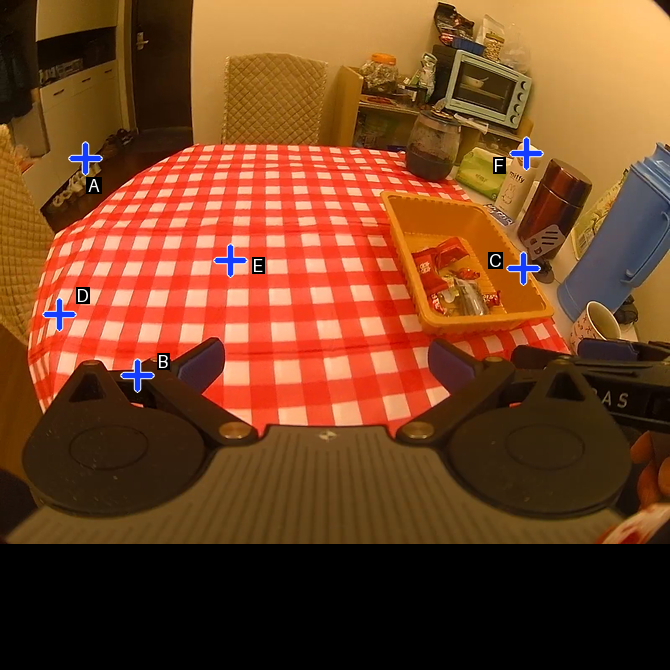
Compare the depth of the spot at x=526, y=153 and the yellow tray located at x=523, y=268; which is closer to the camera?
The yellow tray located at x=523, y=268
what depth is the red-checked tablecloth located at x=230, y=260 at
436 millimeters
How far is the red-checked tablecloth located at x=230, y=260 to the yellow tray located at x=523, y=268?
439 millimeters
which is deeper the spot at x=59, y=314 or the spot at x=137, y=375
The spot at x=59, y=314
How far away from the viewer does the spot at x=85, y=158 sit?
1916 millimeters
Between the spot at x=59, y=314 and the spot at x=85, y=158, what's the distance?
2482 millimeters
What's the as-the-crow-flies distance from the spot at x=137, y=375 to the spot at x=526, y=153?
726 millimeters
